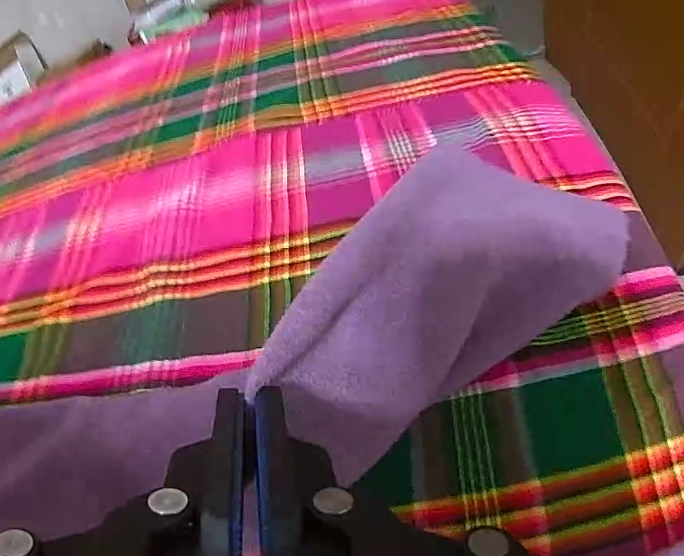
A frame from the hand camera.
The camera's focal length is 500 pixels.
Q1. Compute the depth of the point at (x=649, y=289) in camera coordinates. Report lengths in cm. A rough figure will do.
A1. approx. 19 cm

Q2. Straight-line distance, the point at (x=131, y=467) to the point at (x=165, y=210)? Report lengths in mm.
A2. approx. 178 mm

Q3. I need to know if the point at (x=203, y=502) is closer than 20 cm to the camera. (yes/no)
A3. yes

